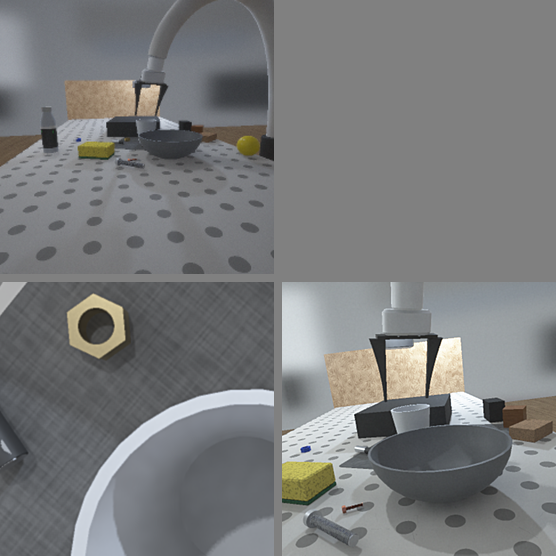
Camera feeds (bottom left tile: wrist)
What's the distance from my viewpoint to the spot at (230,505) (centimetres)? Maybe 18.9 cm.
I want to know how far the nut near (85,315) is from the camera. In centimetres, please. About 19.5 cm from the camera.
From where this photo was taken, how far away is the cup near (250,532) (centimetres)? Somewhere near 18.8 cm.
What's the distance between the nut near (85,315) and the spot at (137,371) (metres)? Roughly 0.026 m in a straight line.
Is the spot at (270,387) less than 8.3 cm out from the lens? No
